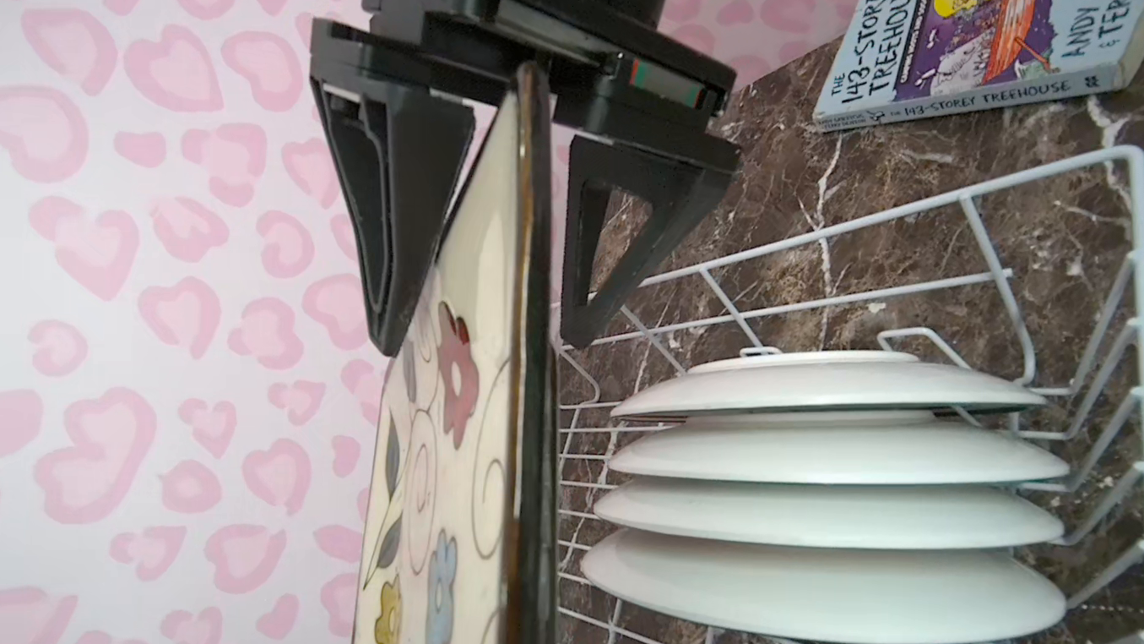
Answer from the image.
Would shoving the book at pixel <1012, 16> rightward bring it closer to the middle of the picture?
no
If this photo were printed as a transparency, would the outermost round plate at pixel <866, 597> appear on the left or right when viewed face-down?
left
